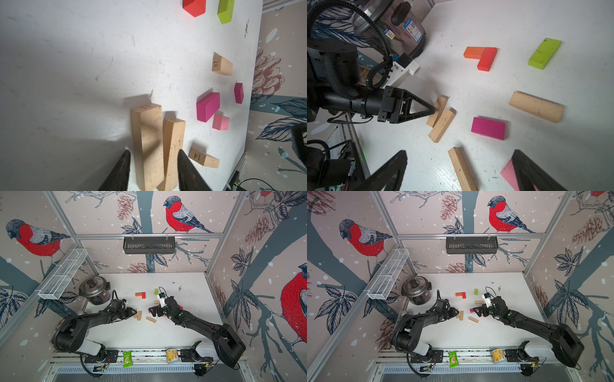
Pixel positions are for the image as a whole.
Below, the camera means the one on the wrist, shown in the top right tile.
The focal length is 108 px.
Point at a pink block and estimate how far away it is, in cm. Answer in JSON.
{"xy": [508, 173], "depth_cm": 16.4}
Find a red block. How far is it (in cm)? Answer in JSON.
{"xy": [487, 58], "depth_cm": 27.1}
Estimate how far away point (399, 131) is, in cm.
32.5
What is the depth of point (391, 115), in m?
0.209
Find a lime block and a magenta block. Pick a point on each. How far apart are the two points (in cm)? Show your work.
Lime block: at (544, 53), depth: about 21.5 cm
Magenta block: at (488, 128), depth: about 20.4 cm
Gap in the image plane: about 17.9 cm
Depth gap = 21.5 - 20.4 = 1.1 cm
Total distance = sqrt(gap in the image plane^2 + depth gap^2) = sqrt(17.9^2 + 1.1^2) = 17.9 cm
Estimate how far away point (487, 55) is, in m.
0.275
